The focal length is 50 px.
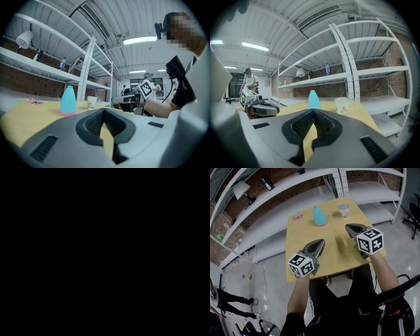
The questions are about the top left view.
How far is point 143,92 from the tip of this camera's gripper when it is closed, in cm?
16.6

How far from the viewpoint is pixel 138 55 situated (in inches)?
83.62

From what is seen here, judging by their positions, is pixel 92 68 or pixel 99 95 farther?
pixel 99 95

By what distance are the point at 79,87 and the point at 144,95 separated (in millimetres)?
638

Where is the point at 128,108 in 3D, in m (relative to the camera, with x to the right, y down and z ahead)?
(0.122, 0.127, 0.223)

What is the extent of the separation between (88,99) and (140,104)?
314mm

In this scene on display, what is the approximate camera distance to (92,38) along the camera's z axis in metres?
0.774

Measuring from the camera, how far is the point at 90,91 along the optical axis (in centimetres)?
159.3

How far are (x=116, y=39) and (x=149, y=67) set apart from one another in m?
2.756

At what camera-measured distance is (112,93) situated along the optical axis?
89.62 inches

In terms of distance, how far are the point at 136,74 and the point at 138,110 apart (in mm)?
5171

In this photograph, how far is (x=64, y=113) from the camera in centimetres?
17.3

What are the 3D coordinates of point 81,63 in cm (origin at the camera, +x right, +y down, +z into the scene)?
(-47.9, -43.0, 94.1)

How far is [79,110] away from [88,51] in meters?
0.846

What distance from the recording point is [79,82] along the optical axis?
589 mm

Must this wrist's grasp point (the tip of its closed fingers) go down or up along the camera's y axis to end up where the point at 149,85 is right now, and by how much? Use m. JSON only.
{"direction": "up", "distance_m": 0.047}

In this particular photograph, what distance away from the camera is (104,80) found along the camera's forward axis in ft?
7.984

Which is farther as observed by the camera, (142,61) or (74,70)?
(142,61)

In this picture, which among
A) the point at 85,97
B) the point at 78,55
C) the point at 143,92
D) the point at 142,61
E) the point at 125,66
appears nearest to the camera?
the point at 143,92

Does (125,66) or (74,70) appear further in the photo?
(125,66)

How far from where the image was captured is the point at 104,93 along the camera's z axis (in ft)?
7.820

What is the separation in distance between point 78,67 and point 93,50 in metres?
0.548

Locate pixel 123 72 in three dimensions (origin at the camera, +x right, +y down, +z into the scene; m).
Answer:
(1.705, -1.052, 4.374)

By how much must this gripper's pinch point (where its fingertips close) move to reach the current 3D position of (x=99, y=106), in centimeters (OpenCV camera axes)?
(-5.4, 16.1, 33.7)

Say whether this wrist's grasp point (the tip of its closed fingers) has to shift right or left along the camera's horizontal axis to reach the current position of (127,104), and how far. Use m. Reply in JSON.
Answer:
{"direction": "right", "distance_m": 0.106}

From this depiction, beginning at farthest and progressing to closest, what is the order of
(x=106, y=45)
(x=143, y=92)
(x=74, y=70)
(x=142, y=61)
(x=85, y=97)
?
1. (x=142, y=61)
2. (x=106, y=45)
3. (x=85, y=97)
4. (x=74, y=70)
5. (x=143, y=92)

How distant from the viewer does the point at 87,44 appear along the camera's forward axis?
1407 millimetres
